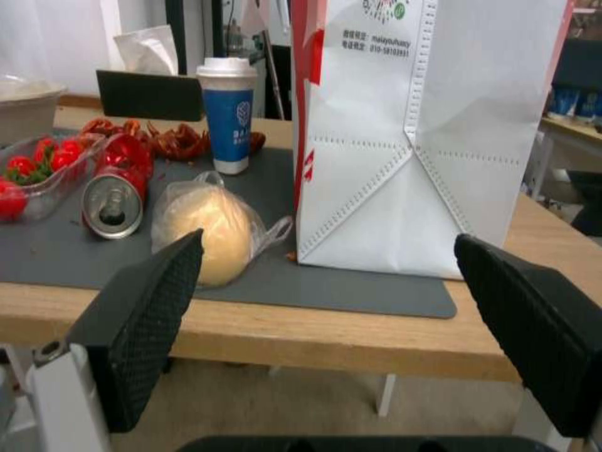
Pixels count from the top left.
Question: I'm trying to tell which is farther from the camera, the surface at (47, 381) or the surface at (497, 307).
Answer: The surface at (497, 307).

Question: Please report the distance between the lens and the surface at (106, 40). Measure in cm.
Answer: 73.0 centimetres.

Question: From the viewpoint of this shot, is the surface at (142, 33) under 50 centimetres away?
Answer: No.

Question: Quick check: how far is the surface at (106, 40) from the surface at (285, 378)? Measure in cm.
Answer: 103.2 centimetres.

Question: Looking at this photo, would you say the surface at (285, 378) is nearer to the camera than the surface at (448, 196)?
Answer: No.

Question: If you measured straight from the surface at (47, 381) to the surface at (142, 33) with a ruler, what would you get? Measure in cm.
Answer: 78.7 centimetres.

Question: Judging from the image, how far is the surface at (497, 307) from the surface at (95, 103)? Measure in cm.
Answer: 93.5 centimetres.

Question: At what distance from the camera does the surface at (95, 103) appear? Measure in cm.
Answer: 77.2 centimetres.

